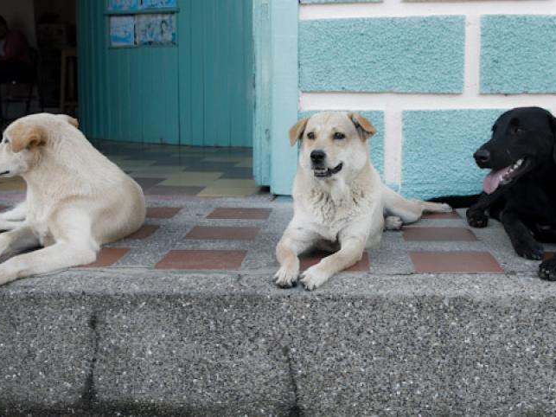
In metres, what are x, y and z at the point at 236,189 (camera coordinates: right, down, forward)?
(-0.32, -0.14, 5.39)

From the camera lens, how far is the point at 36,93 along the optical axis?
12921 mm

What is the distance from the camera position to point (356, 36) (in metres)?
4.45

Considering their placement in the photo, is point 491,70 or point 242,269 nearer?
point 242,269

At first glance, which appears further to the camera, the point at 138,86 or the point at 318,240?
the point at 138,86

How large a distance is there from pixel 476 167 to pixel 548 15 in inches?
40.9

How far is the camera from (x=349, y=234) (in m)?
3.38

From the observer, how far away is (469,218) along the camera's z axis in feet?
13.5

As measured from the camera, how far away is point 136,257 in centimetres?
339

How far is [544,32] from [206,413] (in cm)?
313

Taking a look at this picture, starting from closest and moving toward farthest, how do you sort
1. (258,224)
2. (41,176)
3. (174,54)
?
(41,176) < (258,224) < (174,54)

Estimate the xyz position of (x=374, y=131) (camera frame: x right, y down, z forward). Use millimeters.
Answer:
(475, -375, 3428)

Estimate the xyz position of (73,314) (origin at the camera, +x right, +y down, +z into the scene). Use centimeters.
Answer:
(-85, 44, 292)

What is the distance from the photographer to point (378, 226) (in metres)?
3.66

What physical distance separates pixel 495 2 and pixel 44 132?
9.27 feet

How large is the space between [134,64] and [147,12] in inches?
27.5

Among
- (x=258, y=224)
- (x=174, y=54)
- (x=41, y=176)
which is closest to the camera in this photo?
(x=41, y=176)

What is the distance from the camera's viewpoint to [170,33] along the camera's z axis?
8533 millimetres

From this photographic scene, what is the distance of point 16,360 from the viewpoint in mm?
2963

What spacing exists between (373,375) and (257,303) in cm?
56

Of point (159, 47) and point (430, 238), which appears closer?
point (430, 238)

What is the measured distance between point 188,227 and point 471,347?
1.89 metres

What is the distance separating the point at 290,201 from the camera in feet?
16.1
